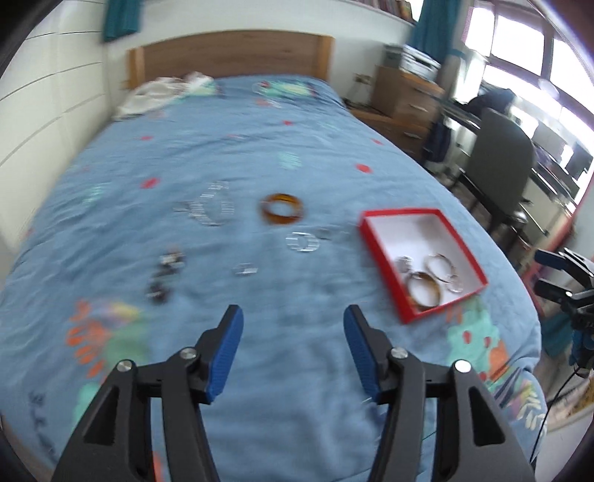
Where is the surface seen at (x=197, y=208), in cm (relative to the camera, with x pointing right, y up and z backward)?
(-18.1, 7.8, -39.6)

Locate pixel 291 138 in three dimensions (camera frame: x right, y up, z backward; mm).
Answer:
(-7, 359, -671)

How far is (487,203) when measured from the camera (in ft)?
2.737

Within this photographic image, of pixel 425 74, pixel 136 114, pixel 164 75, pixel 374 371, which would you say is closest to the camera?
pixel 374 371

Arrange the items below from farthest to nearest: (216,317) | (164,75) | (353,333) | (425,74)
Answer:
1. (425,74)
2. (164,75)
3. (216,317)
4. (353,333)

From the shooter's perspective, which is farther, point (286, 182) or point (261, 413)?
point (286, 182)

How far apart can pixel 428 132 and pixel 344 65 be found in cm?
88.5

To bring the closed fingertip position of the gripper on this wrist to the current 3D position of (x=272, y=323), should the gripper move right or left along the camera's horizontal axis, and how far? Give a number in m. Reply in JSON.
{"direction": "left", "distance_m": 0.028}

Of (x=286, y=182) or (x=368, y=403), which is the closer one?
(x=368, y=403)

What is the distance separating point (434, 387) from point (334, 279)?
0.267 meters

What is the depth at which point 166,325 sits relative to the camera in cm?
25.6

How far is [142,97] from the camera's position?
0.916m

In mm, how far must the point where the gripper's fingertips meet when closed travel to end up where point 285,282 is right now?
189

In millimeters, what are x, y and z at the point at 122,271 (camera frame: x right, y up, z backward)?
(-275, -35, -289)

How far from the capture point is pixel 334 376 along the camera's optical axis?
0.791 ft

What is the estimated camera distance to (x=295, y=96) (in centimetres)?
111.1

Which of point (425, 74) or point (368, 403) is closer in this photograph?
point (368, 403)

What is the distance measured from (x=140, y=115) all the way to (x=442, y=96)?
225.5 centimetres

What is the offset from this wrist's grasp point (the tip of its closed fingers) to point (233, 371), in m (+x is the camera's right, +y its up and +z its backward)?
(-0.071, -0.110, -0.106)

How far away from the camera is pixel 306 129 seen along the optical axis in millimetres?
750

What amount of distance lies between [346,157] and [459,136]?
5.458ft

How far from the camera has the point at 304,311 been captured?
0.968ft

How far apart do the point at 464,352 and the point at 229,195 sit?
1.660 ft

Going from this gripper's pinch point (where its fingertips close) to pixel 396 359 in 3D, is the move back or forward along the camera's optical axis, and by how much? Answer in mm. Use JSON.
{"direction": "back", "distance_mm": 60}

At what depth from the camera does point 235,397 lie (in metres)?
0.215

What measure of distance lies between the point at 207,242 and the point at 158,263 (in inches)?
3.47

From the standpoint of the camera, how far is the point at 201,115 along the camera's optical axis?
2.632 feet
